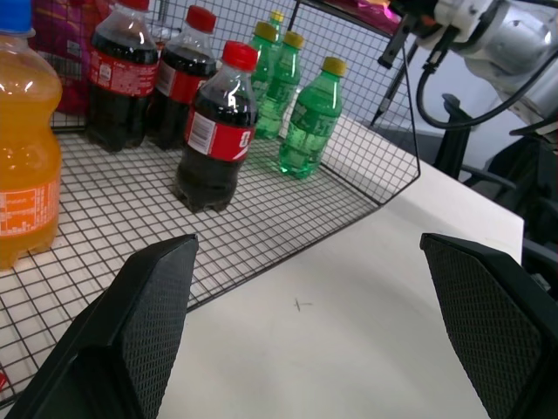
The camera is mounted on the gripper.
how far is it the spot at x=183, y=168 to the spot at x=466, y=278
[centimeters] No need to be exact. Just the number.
28
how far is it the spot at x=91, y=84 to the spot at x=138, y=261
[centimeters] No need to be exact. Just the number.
32
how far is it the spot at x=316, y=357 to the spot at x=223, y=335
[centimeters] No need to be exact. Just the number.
7
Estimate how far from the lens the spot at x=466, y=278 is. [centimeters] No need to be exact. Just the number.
8
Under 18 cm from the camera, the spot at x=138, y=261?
yes
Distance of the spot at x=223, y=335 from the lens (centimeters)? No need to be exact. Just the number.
24
